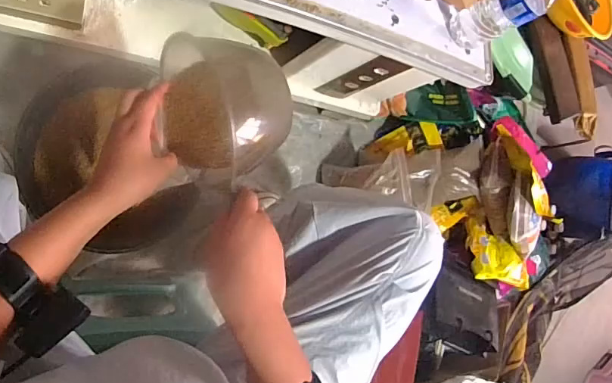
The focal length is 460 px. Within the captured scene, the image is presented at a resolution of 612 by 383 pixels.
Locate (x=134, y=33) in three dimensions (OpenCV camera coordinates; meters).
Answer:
(-0.309, -0.288, 0.768)

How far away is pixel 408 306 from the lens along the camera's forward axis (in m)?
0.569

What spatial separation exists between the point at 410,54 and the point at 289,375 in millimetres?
491

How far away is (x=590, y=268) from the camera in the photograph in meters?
1.590

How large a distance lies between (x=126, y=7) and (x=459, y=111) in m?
0.765

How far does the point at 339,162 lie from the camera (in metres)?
1.075

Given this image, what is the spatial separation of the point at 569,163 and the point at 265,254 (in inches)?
49.94

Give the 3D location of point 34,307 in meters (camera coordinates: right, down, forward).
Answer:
(-0.226, 0.108, 0.341)

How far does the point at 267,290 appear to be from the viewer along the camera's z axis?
39.6 centimetres

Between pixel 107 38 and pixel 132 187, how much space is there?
1.502 ft

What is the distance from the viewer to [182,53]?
1.583 ft

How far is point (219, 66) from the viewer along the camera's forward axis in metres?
0.495

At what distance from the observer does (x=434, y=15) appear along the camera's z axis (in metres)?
0.689

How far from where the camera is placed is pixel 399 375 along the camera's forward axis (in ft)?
3.123

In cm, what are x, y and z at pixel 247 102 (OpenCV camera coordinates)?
(-6.5, -9.9, 51.2)

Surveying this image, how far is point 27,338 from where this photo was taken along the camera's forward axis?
33.1cm

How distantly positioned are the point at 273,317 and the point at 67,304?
0.178 m
